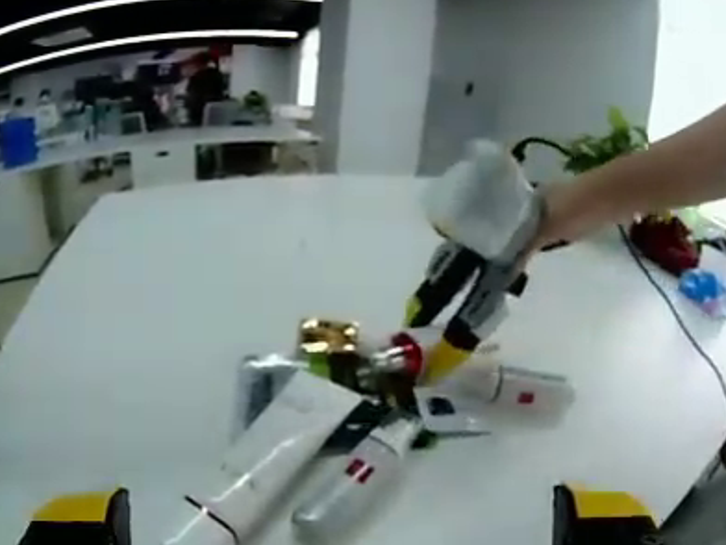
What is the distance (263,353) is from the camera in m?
0.370

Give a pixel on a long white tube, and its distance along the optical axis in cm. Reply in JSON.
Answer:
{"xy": [256, 481], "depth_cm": 20.7}

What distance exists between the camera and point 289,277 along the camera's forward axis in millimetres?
529

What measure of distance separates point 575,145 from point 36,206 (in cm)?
283.2

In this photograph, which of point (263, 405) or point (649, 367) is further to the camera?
point (649, 367)

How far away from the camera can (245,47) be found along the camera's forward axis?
4916 millimetres

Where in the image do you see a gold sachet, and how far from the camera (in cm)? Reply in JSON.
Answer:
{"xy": [326, 332], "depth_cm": 40.9}

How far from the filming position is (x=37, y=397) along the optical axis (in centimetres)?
25.9

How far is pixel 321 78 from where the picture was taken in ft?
9.294

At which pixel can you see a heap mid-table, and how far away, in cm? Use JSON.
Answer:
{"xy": [163, 258], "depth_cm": 55.3}

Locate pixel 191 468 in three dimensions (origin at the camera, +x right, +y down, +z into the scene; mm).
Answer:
(-121, 137, 235)

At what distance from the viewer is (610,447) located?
11.35 inches

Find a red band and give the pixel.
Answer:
(399,356)

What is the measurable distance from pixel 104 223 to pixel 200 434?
65.2 cm

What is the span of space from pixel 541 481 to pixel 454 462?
0.076m

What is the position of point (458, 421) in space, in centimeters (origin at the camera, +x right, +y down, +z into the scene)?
(8.2, 12.2, 30.6)

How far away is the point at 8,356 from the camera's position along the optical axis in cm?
29.7

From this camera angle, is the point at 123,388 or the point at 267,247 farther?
the point at 267,247

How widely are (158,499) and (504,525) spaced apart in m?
0.241

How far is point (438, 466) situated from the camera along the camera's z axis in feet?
0.872

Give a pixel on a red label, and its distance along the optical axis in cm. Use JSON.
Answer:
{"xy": [525, 397], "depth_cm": 32.4}

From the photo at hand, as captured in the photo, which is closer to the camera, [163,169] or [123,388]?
[123,388]
